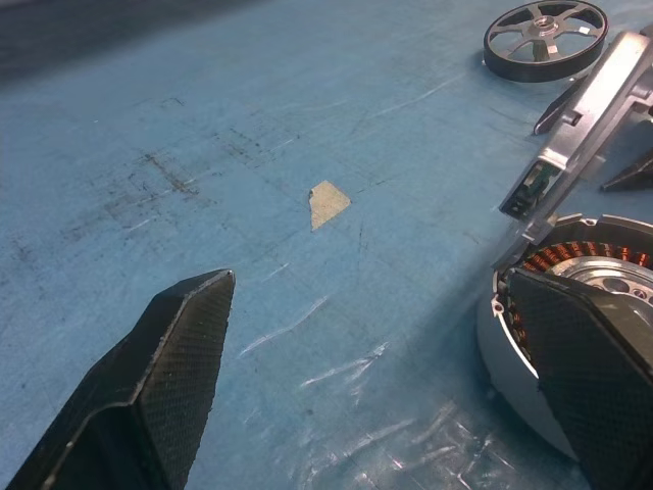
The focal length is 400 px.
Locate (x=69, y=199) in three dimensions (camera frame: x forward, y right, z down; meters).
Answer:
(0.223, -0.144, -0.026)

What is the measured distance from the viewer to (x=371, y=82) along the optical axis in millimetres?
303

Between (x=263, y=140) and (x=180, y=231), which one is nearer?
(x=180, y=231)

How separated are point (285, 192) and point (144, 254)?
0.260ft

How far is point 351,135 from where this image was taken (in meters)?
0.258

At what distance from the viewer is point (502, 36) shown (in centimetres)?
32.4

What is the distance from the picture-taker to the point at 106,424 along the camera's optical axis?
5.7cm

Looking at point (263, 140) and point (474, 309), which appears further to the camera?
point (263, 140)

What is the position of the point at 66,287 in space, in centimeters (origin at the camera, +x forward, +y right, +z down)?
(18.3, -11.9, 1.9)

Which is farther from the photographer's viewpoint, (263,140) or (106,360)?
(263,140)

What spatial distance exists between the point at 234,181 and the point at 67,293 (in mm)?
101

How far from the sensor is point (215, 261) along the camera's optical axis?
0.629 feet

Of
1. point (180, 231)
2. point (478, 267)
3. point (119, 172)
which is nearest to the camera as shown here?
point (478, 267)

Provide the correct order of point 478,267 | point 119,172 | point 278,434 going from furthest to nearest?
point 119,172, point 478,267, point 278,434

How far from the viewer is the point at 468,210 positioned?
0.210 metres

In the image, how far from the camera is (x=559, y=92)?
0.949 ft

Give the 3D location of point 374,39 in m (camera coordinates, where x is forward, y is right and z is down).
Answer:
(0.356, 0.043, -0.185)

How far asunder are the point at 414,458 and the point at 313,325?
0.062m

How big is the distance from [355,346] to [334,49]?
0.279 metres

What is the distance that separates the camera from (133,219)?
0.692ft

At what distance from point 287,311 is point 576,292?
0.382 feet

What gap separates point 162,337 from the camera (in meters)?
0.068

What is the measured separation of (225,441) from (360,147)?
7.05 inches
